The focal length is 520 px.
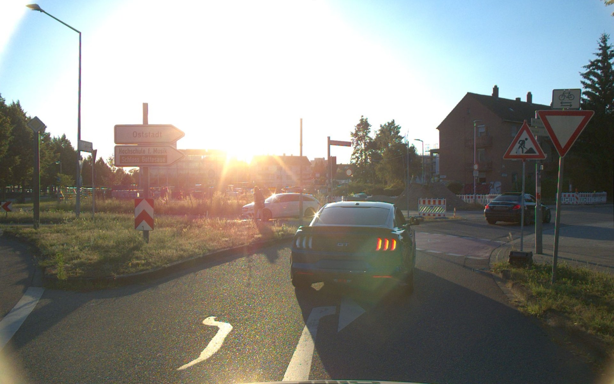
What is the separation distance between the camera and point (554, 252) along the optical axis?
14.0 meters

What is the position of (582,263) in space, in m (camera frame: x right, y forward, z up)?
(6.13, 11.71, -1.61)

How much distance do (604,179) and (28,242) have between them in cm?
6146

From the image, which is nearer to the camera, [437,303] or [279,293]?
[437,303]

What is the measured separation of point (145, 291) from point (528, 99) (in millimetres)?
72842

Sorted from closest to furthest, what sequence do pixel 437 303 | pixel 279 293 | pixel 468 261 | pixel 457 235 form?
pixel 437 303
pixel 279 293
pixel 468 261
pixel 457 235

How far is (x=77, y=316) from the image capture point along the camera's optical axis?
6.78 m

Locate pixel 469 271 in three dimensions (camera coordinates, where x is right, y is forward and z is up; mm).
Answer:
(3294, 10821, -1654)

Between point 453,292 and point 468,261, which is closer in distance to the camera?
point 453,292

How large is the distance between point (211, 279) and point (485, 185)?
57.9m

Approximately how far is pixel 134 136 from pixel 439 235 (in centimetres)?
1184

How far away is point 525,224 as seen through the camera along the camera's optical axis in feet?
76.5

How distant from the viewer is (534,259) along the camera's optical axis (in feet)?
41.5

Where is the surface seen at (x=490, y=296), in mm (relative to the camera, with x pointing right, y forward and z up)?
(2847, 8242, -1629)

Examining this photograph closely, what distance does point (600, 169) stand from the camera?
58.7m

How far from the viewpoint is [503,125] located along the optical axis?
202 feet

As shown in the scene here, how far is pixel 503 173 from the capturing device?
202 ft

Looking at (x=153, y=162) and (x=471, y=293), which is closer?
(x=471, y=293)

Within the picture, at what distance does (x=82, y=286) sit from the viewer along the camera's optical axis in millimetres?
8271

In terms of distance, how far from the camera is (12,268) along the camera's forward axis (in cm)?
1105

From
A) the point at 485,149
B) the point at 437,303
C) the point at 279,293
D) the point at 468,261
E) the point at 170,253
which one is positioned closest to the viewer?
the point at 437,303

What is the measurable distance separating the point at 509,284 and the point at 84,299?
22.6 feet

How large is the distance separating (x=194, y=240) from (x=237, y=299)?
6693mm
